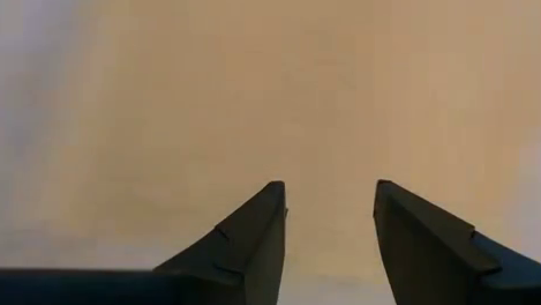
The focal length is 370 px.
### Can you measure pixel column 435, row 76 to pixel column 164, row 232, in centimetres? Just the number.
15.3

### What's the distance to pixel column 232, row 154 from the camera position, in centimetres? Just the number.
17.9

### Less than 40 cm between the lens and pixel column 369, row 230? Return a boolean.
true

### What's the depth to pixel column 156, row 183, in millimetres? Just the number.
177

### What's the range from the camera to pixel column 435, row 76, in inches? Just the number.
7.2

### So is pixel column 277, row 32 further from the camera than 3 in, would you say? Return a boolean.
true

